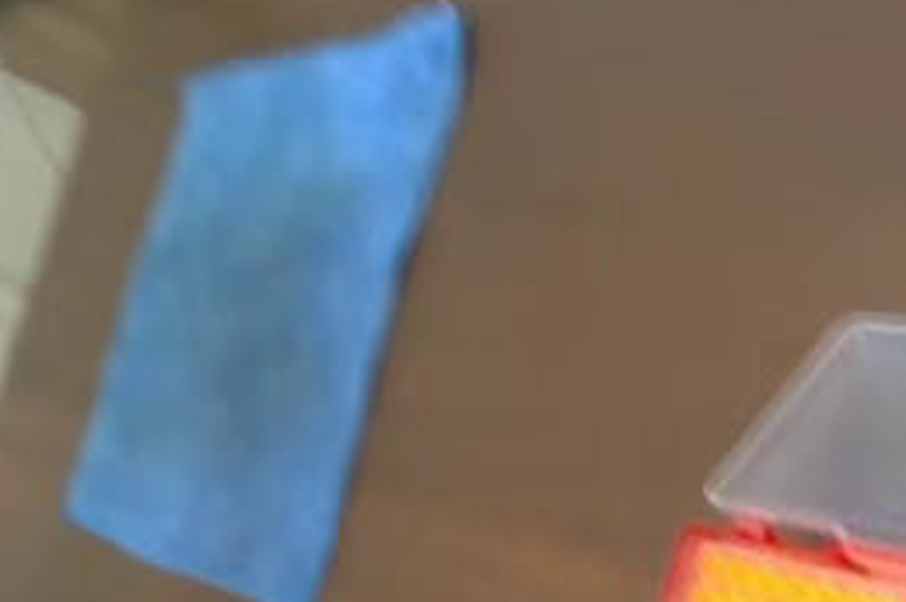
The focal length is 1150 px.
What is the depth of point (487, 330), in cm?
49.8
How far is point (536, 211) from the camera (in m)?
0.49
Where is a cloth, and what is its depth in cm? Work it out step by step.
Pixel: (320, 127)
Edges: (187, 571), (337, 43)
Span in pixels = √((337 − 187)² + (571 − 43)²) = 549 px
Actual span ≈ 30.6 cm
Distance = focal length × actual span / span in pixels = 1150 × 30.6 / 549 = 64.1 cm
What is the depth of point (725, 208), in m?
0.42
